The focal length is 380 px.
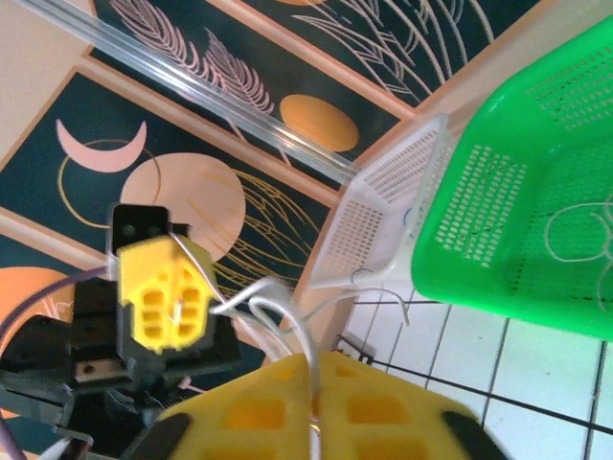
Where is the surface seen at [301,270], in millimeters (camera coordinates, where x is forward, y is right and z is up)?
(841, -11, -81)

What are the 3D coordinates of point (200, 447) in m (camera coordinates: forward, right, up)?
(0.055, -0.016, -0.031)

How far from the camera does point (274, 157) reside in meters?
0.87

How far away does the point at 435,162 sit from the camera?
488 mm

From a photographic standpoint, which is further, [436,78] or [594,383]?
[436,78]

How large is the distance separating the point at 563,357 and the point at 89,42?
96.4 cm

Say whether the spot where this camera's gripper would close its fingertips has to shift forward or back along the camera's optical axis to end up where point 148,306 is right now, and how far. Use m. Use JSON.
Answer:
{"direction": "forward", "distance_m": 0.104}

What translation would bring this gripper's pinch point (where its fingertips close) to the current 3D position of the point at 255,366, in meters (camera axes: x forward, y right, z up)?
(0.684, -0.107, -0.238)

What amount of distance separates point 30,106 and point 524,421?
933 millimetres

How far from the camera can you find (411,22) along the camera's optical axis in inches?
19.46

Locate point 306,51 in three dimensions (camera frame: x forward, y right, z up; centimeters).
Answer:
(61.9, 0.0, 30.0)

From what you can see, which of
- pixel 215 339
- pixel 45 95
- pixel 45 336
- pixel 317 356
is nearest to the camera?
pixel 317 356

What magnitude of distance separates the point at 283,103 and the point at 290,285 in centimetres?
38.3

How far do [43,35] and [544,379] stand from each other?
1008mm

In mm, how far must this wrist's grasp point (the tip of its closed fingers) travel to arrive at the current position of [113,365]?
184

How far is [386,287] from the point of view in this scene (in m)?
0.68

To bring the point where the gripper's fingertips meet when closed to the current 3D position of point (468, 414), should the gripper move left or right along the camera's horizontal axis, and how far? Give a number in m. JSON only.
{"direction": "right", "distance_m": 0.025}

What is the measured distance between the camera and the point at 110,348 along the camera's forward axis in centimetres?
23.1

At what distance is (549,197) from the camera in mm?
411

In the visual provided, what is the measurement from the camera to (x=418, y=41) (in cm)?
51.6

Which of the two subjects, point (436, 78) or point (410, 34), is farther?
point (436, 78)

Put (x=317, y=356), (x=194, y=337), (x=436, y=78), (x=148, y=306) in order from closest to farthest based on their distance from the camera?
(x=317, y=356), (x=148, y=306), (x=194, y=337), (x=436, y=78)

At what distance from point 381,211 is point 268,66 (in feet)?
1.21

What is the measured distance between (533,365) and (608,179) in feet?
0.62

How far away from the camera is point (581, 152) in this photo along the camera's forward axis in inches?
15.68

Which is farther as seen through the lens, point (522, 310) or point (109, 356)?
point (522, 310)

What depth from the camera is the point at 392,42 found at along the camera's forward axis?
1.752ft
